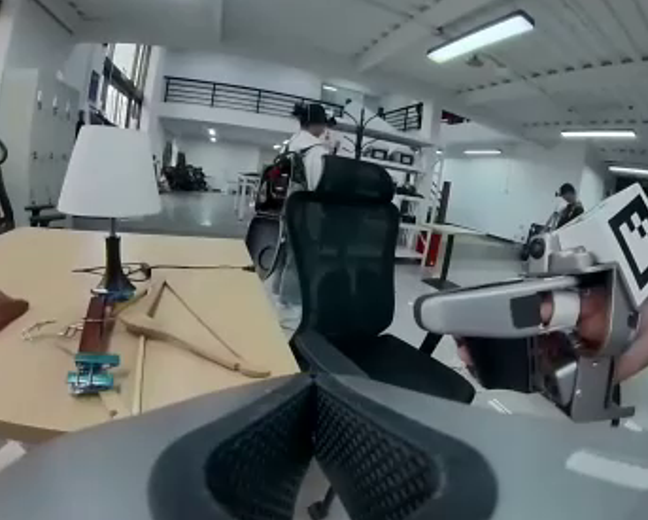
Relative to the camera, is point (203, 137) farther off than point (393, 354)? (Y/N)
Y
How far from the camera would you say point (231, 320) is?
1.8 feet
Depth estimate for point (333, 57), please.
10.8 feet
